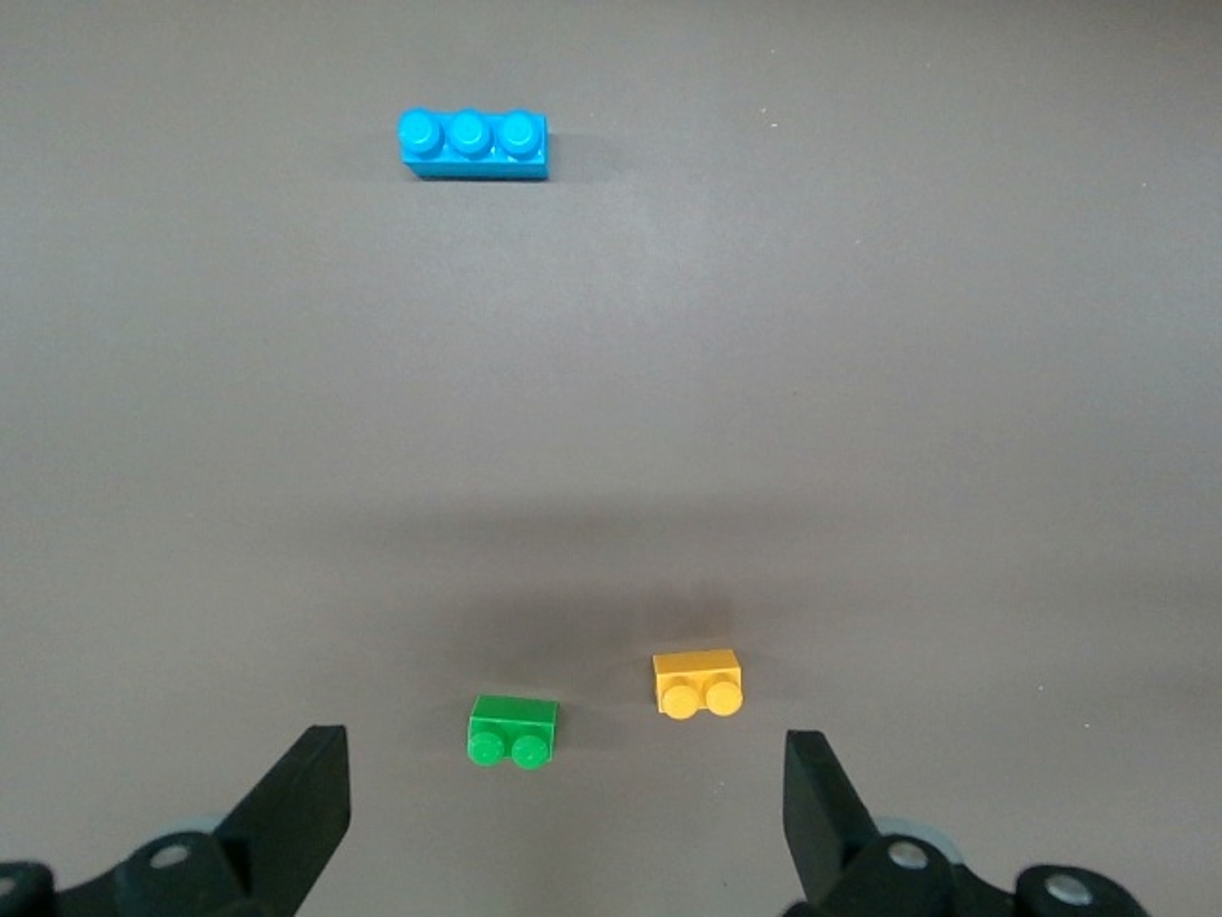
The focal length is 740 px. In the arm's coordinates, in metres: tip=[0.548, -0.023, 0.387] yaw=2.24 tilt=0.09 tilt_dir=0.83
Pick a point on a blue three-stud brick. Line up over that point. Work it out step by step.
Blue three-stud brick: at (472, 144)
Spot straight below the gripper: (595, 458)
Error right in the image ≈ -0.072 m
Error up in the image ≈ 0.214 m
Image right, in the arm's axes = (cos(yaw), sin(yaw)) = (cos(2.24), sin(2.24)) = (-0.620, 0.784)
Image up, in the arm's axes = (-sin(yaw), cos(yaw)) = (-0.784, -0.620)
Move = error right × image right + error up × image up = -0.072 × (-0.620, 0.784) + 0.214 × (-0.784, -0.620) = (-0.123, -0.189) m
New position = tip + move = (0.548, -0.023) + (-0.123, -0.189) = (0.425, -0.212) m
Length of the move = √((-0.123)² + (-0.189)²) = 0.225 m
Lined up to begin with (within 0.02 m)? 0.225 ≥ 0.02, so no
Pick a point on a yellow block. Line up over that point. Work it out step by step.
Yellow block: at (697, 681)
Spot straight below the gripper: (595, 458)
Error right in the image ≈ 0.070 m
Error up in the image ≈ -0.160 m
Image right, in the arm's axes = (cos(yaw), sin(yaw)) = (cos(2.24), sin(2.24)) = (-0.620, 0.784)
Image up, in the arm's axes = (-sin(yaw), cos(yaw)) = (-0.784, -0.620)
Move = error right × image right + error up × image up = 0.070 × (-0.620, 0.784) + (-0.160) × (-0.784, -0.620) = (0.082, 0.154) m
New position = tip + move = (0.548, -0.023) + (0.082, 0.154) = (0.630, 0.131) m
Length of the move = √(0.082² + 0.154²) = 0.174 m
Lined up to begin with (within 0.02 m)? 0.174 ≥ 0.02, so no
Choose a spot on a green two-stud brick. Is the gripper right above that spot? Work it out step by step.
Green two-stud brick: at (512, 730)
Spot straight below the gripper: (595, 458)
Error right in the image ≈ -0.066 m
Error up in the image ≈ -0.191 m
Image right, in the arm's axes = (cos(yaw), sin(yaw)) = (cos(2.24), sin(2.24)) = (-0.620, 0.784)
Image up, in the arm's axes = (-sin(yaw), cos(yaw)) = (-0.784, -0.620)
Move = error right × image right + error up × image up = -0.066 × (-0.620, 0.784) + (-0.191) × (-0.784, -0.620) = (0.191, 0.067) m
New position = tip + move = (0.548, -0.023) + (0.191, 0.067) = (0.739, 0.044) m
Length of the move = √(0.191² + 0.067²) = 0.202 m
Lined up (within 0.02 m)? 0.202 ≥ 0.02, so no
